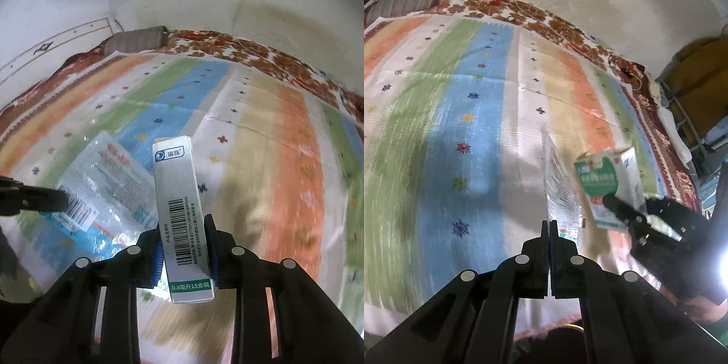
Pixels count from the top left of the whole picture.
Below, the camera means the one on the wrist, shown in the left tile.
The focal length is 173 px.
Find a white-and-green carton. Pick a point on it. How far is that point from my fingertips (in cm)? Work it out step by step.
Where the fingertips would meet: pixel (186, 224), depth ≈ 12.9 cm
White-and-green carton: pixel (180, 215), depth ≈ 9.0 cm
Ahead = object depth − fingertip depth = 9.0 − 12.9 = -3.9 cm
Right of the fingertips ≈ -0.4 cm
Down from the fingertips ≈ -1.6 cm
Straight-line distance = √(ahead² + right² + down²) = √((-3.9)² + (-0.4)² + (-1.6)²) = 4.2 cm
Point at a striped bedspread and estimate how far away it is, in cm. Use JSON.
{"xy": [285, 140], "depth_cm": 33.3}
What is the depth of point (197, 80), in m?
0.478
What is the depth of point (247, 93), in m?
0.441
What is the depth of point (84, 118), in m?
0.367
